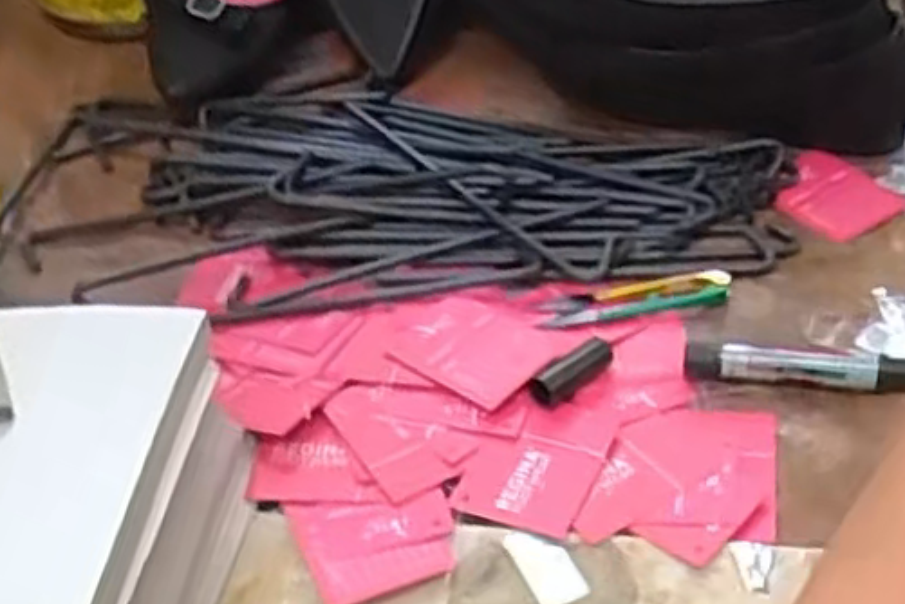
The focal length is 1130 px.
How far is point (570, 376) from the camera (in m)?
0.523
